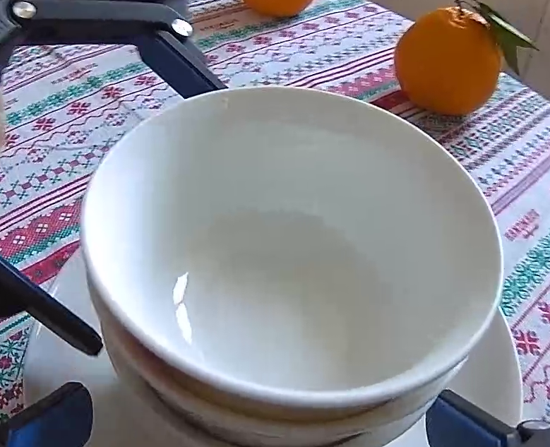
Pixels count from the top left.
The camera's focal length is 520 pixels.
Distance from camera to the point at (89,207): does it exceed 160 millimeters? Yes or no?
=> No
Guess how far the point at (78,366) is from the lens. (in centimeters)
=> 18.2
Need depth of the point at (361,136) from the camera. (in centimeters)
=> 15.5
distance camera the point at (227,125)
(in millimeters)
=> 155
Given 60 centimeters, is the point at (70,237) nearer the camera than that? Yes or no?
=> Yes
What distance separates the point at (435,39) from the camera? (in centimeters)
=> 34.1
